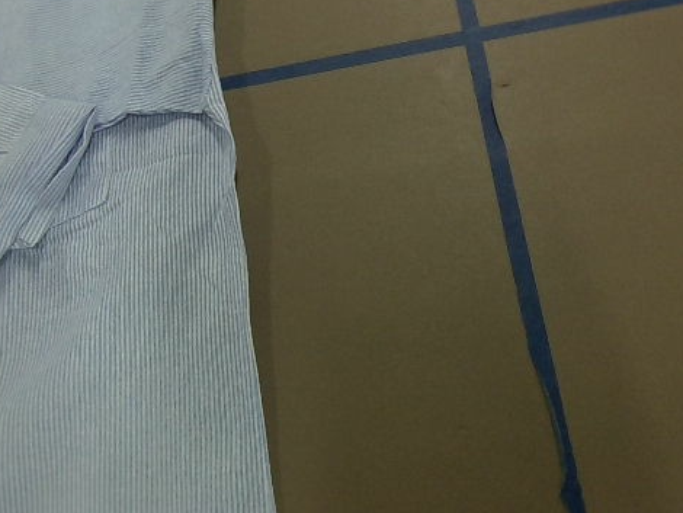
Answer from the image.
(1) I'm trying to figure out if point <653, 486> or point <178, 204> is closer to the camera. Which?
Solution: point <653, 486>
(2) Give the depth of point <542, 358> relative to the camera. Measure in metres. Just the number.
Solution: 0.322
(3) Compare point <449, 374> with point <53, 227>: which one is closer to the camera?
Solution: point <449, 374>
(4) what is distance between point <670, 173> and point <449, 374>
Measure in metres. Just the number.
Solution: 0.153
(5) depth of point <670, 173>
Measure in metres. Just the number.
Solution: 0.350
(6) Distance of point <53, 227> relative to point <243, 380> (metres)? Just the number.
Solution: 0.152
